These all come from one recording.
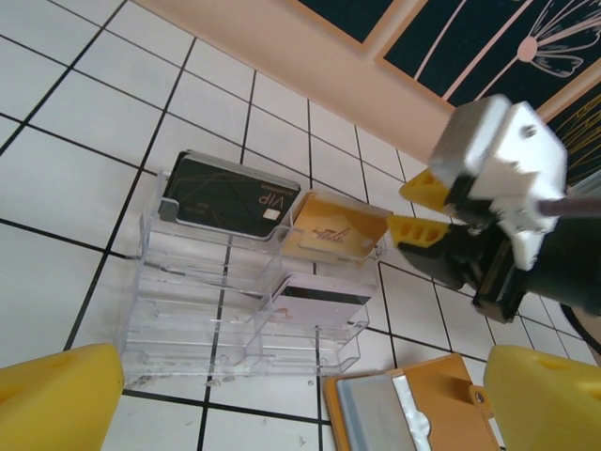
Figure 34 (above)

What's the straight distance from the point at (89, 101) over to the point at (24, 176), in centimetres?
The distance is about 11.8 cm.
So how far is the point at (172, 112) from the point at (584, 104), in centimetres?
I get 72.0 cm.
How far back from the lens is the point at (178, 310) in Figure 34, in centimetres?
Roughly 29.6 cm.
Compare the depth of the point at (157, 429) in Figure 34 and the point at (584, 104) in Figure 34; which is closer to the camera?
The point at (157, 429) in Figure 34 is nearer the lens.
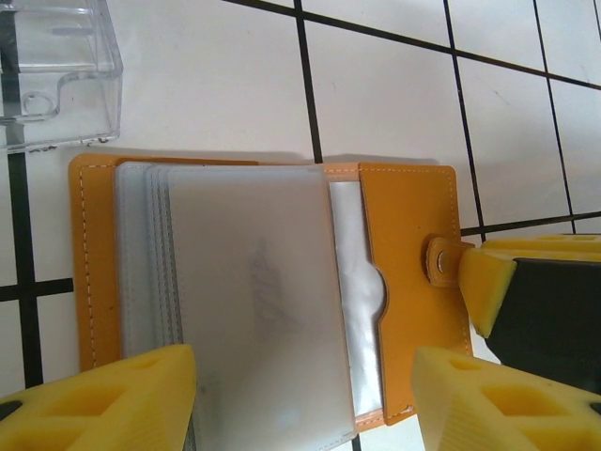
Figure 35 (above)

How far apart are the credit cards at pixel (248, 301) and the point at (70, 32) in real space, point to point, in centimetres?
My estimate is 9.8 cm.
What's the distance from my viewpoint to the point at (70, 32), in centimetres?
Its depth is about 11.1 cm.
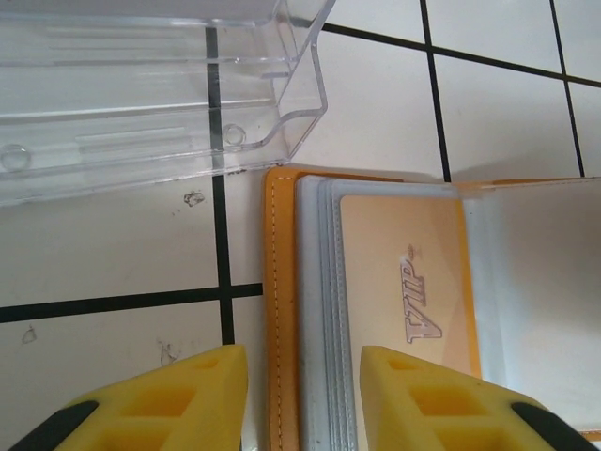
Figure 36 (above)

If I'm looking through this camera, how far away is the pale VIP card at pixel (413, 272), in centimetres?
Roughly 13.2 cm from the viewpoint.
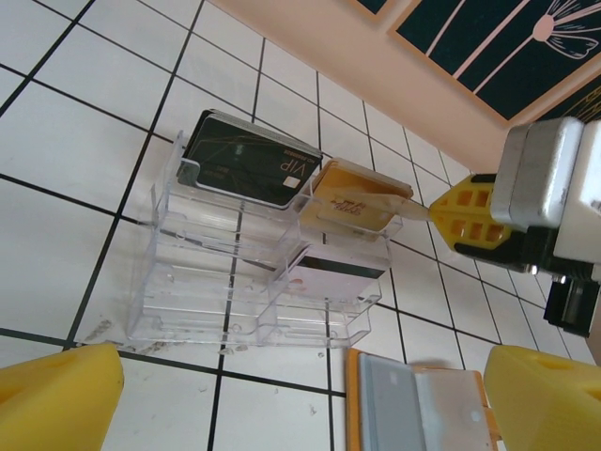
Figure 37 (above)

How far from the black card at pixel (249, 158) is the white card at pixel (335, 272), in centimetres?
approx 11.7 cm
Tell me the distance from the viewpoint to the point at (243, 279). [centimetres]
31.8 cm.
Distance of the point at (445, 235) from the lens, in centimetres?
About 23.7 cm.
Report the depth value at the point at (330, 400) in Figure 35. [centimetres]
About 12.7 cm.
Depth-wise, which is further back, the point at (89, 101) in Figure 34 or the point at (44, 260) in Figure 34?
It's the point at (89, 101) in Figure 34.
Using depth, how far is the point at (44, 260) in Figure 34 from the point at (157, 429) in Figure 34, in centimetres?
14.3 cm
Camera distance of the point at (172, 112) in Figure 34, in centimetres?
It's about 42.8 cm away.
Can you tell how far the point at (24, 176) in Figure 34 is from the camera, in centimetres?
The point at (24, 176) in Figure 34 sits about 29.2 cm away.
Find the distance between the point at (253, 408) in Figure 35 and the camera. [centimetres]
Somewhere near 11.4 cm.
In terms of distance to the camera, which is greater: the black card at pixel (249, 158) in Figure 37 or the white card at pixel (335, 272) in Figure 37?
I think the white card.
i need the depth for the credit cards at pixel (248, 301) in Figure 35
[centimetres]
Looks like 11.7 cm.
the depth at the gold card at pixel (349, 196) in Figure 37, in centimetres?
The gold card at pixel (349, 196) in Figure 37 sits about 29.2 cm away.
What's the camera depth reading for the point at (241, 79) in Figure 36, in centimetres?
12.8 cm or so.
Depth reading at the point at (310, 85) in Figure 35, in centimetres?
Its depth is about 15.3 cm.
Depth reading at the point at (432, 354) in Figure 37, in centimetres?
About 40.8 cm from the camera.
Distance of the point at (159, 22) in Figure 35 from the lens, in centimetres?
Roughly 12.5 cm.
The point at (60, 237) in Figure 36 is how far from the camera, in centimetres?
I'd estimate 10.1 cm.
